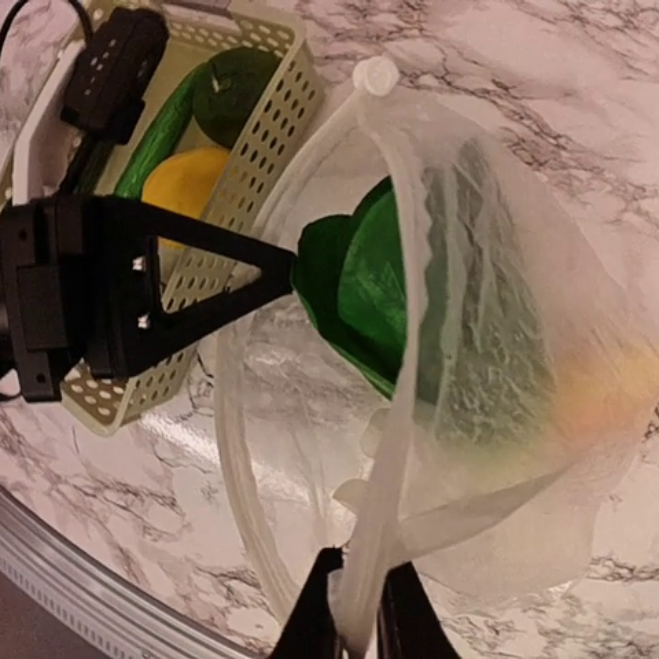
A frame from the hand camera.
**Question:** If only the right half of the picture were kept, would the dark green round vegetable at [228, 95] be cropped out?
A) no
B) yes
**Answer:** B)

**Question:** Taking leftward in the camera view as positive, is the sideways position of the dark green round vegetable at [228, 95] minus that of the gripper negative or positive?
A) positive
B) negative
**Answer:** A)

